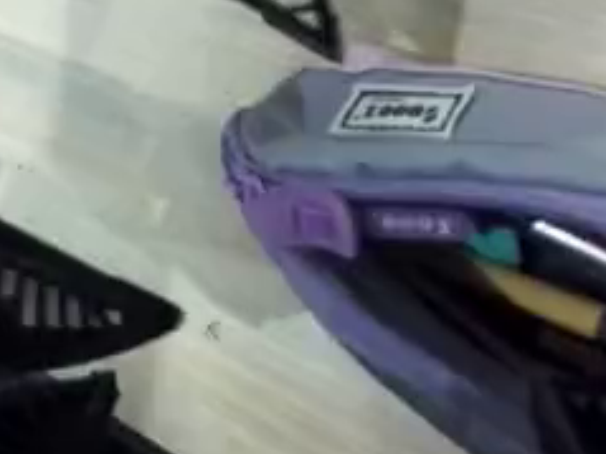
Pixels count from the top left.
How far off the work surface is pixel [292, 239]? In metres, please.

0.099

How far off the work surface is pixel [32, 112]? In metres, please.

0.000

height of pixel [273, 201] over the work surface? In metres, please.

0.102

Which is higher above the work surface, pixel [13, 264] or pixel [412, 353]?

pixel [13, 264]

